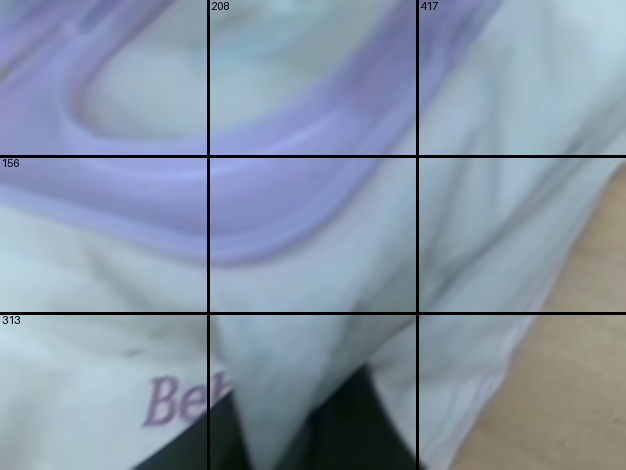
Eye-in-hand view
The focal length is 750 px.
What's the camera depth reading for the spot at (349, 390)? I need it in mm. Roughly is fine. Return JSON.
{"answer_mm": 114}
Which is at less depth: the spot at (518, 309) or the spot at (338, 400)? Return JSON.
{"answer": "spot at (338, 400)"}
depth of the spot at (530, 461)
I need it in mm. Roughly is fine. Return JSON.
{"answer_mm": 162}
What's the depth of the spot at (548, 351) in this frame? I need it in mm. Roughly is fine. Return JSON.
{"answer_mm": 173}
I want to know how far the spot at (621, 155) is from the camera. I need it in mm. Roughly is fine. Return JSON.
{"answer_mm": 185}
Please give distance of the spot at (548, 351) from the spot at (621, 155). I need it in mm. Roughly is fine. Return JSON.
{"answer_mm": 55}
